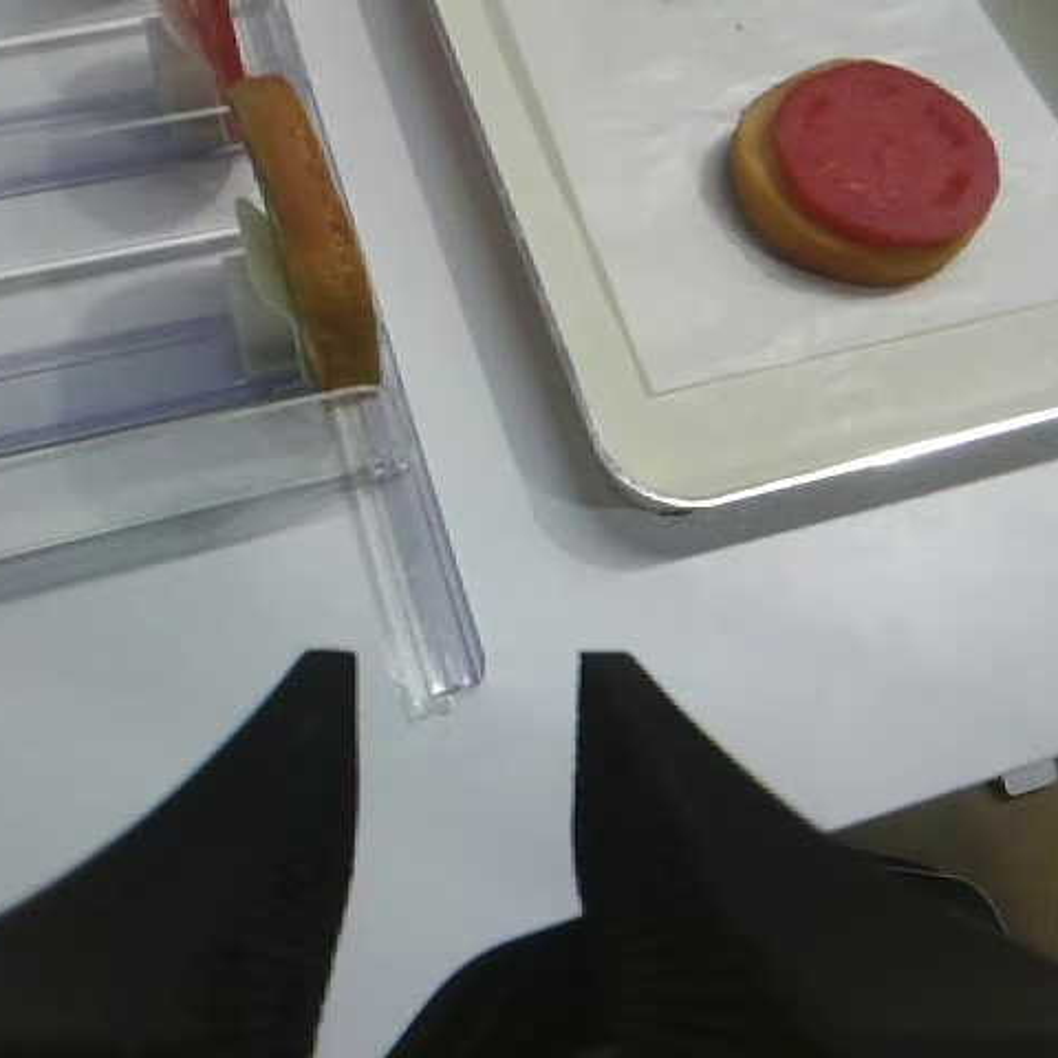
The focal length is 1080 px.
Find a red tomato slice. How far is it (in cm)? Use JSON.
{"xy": [887, 159], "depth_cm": 39.1}
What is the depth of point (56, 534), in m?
0.340
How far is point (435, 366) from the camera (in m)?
0.374
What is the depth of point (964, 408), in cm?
37.9
